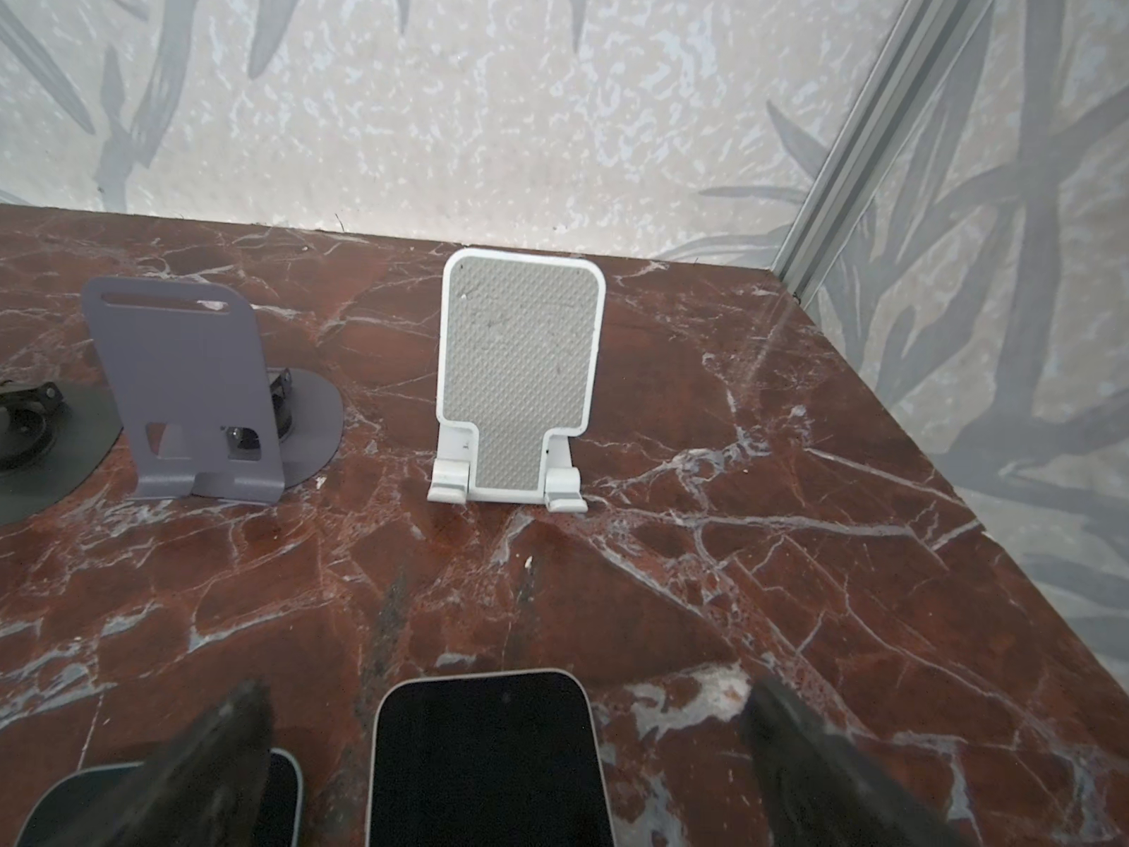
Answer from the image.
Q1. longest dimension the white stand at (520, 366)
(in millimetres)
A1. Around 100 millimetres

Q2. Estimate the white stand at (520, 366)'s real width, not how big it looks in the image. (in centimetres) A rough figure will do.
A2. Around 7 centimetres

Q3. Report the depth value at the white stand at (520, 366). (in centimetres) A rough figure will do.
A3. Around 20 centimetres

